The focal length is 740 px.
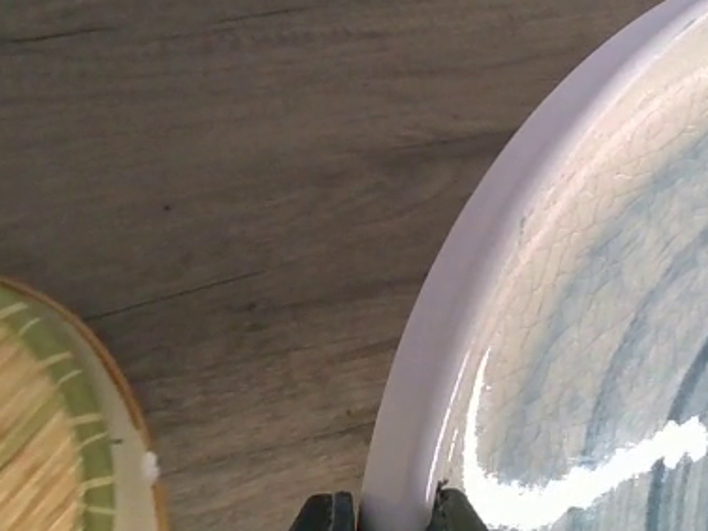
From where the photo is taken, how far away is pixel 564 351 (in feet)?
0.320

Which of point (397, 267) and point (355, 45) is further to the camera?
point (355, 45)

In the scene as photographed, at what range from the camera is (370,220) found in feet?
1.185

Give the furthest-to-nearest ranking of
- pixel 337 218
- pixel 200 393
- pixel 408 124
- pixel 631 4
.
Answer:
pixel 631 4
pixel 408 124
pixel 337 218
pixel 200 393

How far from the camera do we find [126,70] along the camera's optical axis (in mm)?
346

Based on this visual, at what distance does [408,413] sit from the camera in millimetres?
80

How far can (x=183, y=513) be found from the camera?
0.285 metres

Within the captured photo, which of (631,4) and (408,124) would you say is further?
(631,4)

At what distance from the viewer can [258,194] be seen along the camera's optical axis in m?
0.346

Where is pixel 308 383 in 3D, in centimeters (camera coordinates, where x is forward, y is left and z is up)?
(32.1, 1.9, -5.1)

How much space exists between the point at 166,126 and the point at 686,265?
0.282 meters

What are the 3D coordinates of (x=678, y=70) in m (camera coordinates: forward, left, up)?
(0.095, -0.043, 0.026)

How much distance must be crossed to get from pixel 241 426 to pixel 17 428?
8.9 centimetres

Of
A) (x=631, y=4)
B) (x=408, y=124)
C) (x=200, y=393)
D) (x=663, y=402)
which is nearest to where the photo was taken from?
(x=663, y=402)

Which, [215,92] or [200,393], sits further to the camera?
[215,92]

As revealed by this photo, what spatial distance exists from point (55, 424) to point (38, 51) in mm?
180

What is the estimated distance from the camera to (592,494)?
0.100 metres

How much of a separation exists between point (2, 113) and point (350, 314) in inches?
6.84

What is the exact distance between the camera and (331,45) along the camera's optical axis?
39.2 centimetres

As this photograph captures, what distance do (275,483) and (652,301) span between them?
227 millimetres

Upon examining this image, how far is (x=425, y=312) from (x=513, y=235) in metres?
0.013

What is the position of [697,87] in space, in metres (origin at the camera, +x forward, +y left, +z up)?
(0.098, -0.047, 0.024)

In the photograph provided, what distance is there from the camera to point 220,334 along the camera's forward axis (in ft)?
1.036
